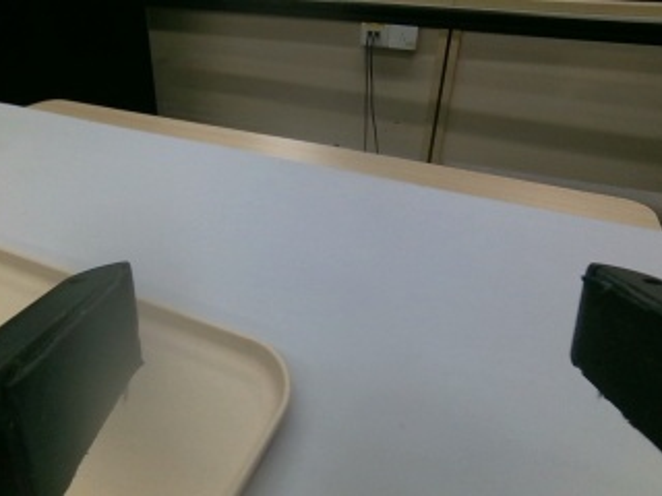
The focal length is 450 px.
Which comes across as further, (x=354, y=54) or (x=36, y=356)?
(x=354, y=54)

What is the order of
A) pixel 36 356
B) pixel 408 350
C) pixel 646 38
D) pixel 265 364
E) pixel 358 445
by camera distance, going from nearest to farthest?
1. pixel 36 356
2. pixel 358 445
3. pixel 265 364
4. pixel 408 350
5. pixel 646 38

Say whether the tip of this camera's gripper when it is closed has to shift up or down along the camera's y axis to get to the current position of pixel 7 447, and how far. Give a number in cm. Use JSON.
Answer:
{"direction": "down", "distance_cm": 2.0}

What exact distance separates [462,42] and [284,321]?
1326 millimetres

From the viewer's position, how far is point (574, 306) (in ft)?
0.90

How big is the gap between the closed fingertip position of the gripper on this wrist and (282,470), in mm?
113

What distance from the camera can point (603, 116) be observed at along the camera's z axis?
51.75 inches

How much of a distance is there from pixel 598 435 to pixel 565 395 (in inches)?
0.85

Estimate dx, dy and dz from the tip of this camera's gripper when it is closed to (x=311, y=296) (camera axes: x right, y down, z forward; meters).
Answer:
(-0.017, 0.023, 0.161)

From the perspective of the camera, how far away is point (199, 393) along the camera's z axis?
209 mm

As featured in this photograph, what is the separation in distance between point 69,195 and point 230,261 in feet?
0.58

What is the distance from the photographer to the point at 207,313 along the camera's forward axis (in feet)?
0.85

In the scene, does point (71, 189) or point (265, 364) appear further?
point (71, 189)

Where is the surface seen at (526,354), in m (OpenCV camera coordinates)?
(0.103, 0.056, 0.241)

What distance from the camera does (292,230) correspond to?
1.099 ft

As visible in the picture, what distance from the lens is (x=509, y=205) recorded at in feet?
1.25

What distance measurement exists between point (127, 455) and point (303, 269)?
149mm

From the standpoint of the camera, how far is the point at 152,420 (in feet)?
0.65

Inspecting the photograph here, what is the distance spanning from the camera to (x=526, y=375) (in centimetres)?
23.0

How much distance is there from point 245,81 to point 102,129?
1.19 meters

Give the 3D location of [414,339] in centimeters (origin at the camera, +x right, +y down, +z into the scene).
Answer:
(4.5, 5.0, 24.8)

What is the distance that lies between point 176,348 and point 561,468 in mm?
185

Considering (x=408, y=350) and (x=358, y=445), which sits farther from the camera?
(x=408, y=350)

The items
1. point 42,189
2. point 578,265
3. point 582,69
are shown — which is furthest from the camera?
point 582,69

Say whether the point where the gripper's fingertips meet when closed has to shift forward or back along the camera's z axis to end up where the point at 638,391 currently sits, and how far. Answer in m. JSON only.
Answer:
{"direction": "back", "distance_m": 0.044}

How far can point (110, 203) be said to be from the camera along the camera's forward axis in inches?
14.16

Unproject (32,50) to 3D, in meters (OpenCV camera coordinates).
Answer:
(-0.694, -0.459, 1.009)
